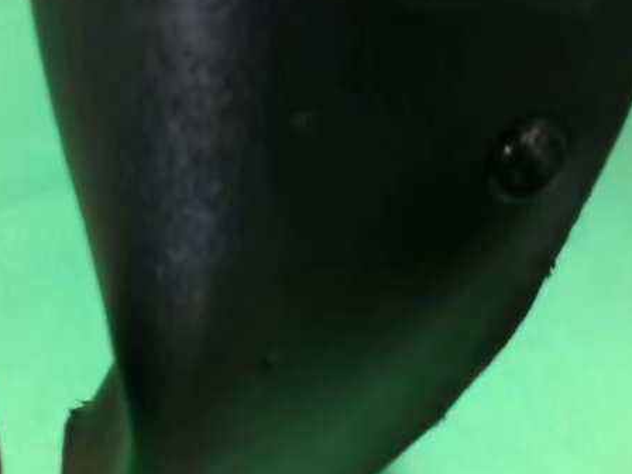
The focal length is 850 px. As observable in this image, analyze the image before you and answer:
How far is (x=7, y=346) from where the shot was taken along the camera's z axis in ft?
1.064

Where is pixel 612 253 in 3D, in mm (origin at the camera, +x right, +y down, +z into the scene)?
(107, 6, 311)

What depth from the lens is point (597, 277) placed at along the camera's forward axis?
1.019ft

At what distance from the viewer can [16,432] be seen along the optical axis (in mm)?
322

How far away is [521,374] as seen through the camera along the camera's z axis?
0.310m

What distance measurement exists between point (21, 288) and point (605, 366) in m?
0.217

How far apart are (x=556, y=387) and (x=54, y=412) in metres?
0.184

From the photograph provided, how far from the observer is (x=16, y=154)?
33.1 centimetres

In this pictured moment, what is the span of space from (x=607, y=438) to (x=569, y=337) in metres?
0.037

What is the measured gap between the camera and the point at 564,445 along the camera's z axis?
1.014ft

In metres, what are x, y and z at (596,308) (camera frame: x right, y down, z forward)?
(0.100, 0.025, 0.310)

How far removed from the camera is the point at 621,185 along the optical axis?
0.313 metres

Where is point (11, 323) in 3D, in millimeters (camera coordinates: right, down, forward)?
(-115, 33, 325)

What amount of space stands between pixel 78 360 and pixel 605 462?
0.194 m

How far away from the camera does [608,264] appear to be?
311 millimetres

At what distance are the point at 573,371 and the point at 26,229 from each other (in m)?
0.210

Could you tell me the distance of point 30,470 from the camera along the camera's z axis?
0.321 metres
